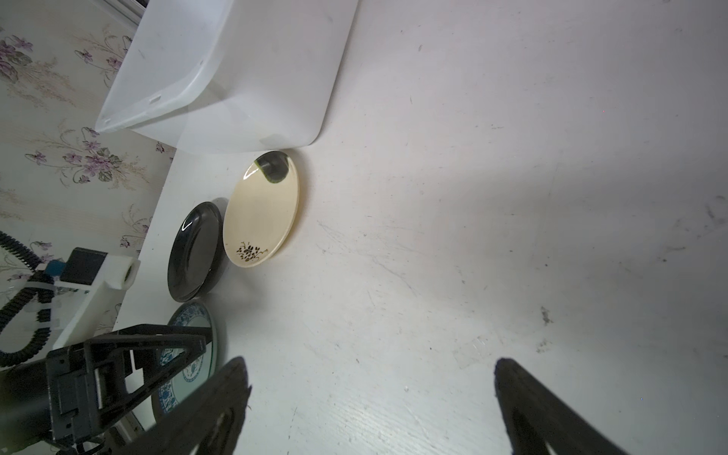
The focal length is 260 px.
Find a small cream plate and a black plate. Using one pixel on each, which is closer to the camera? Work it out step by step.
Small cream plate: at (264, 198), depth ≈ 36.2 cm
Black plate: at (198, 250), depth ≈ 42.3 cm
Compare the depths: 36.2 < 42.3
Closer: small cream plate
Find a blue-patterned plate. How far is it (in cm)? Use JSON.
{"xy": [190, 315], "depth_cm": 36.9}
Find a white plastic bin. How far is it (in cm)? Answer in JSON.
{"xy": [223, 82], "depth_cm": 22.5}
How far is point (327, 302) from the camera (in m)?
0.258
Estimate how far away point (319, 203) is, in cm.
30.1
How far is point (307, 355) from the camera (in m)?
0.254
